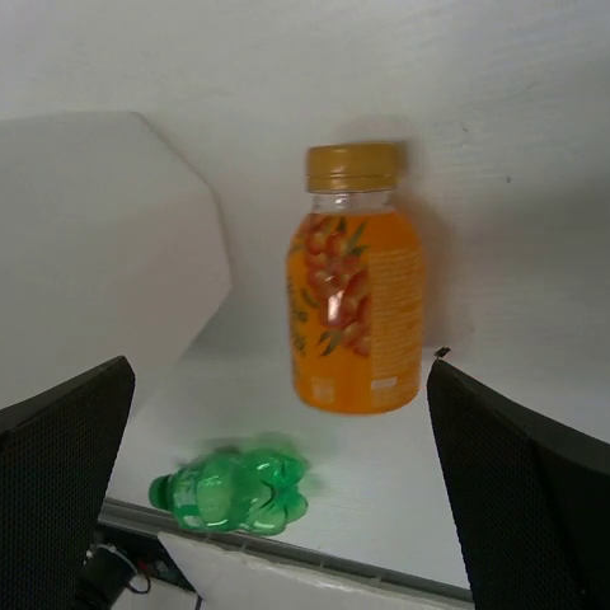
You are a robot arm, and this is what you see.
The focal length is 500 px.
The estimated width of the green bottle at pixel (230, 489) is 5.9cm.
